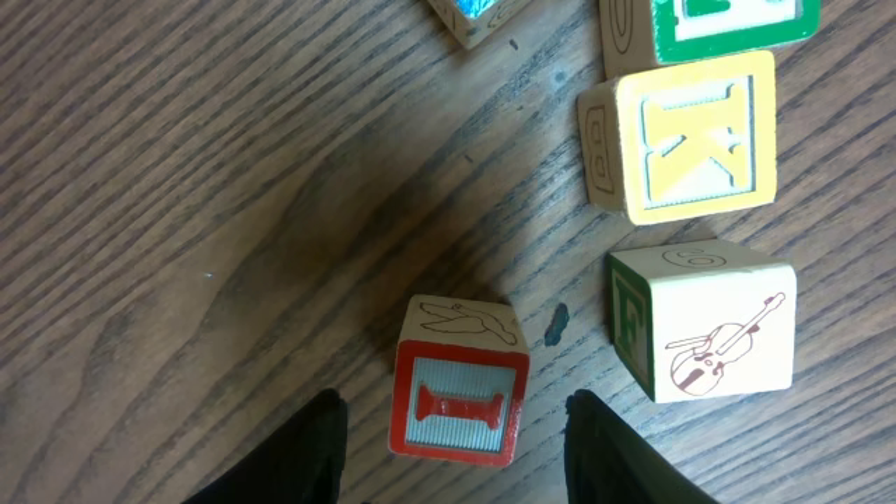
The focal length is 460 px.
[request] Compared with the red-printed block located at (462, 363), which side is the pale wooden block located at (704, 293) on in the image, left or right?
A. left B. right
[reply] B. right
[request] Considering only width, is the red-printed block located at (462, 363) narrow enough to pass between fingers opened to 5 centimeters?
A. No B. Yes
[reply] B. Yes
